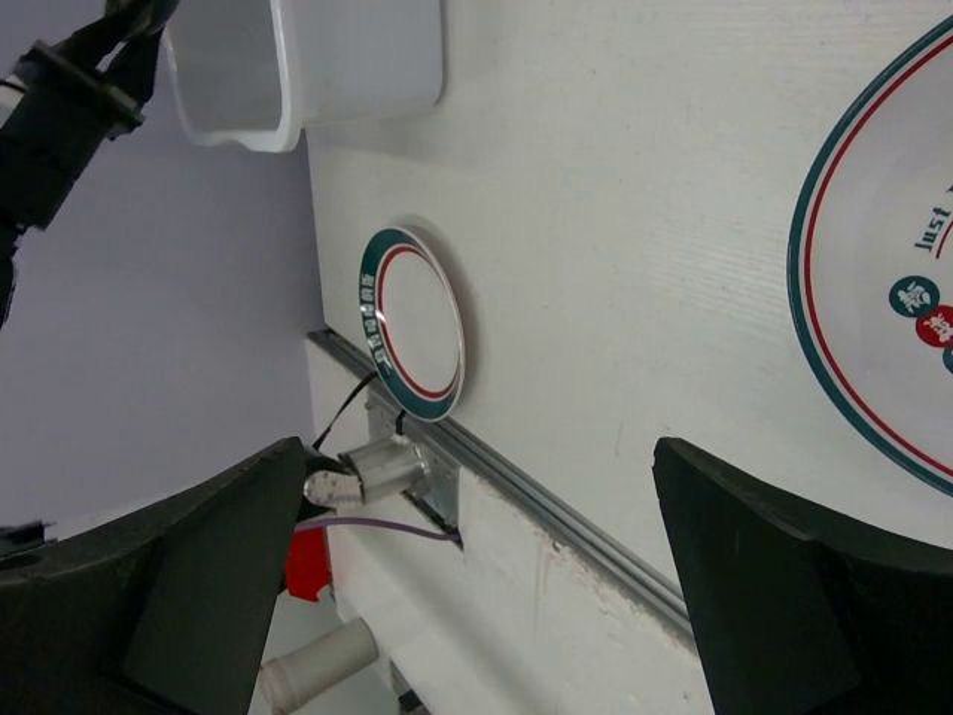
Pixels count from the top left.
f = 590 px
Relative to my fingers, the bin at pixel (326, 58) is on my left.
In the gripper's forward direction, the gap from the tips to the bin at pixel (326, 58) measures 13.1 inches.
